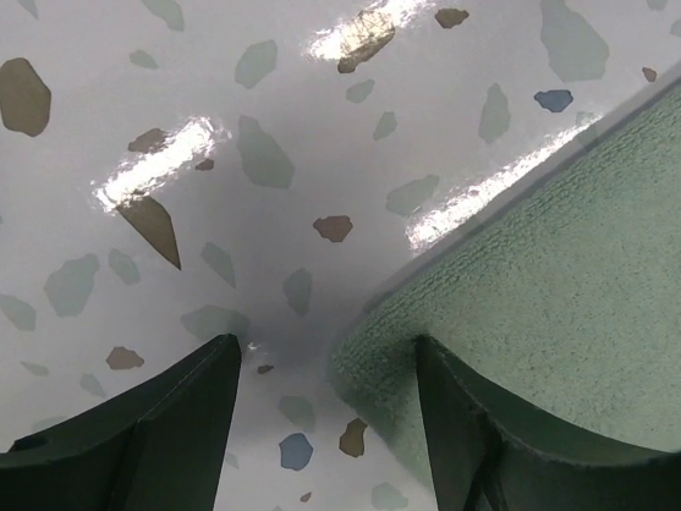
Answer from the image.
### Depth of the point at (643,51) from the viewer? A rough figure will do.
I'd say 13 centimeters.

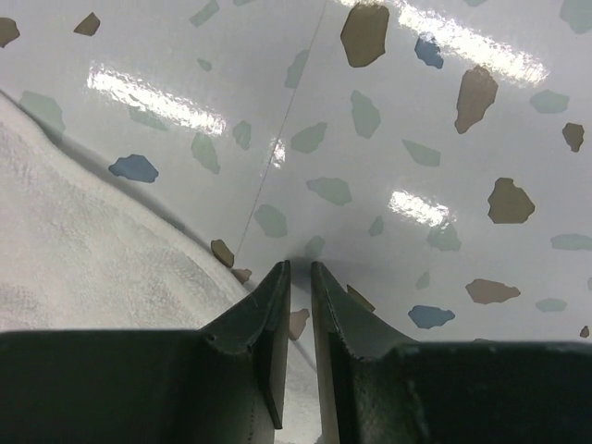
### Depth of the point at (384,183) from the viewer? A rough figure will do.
I'd say 13 centimeters.

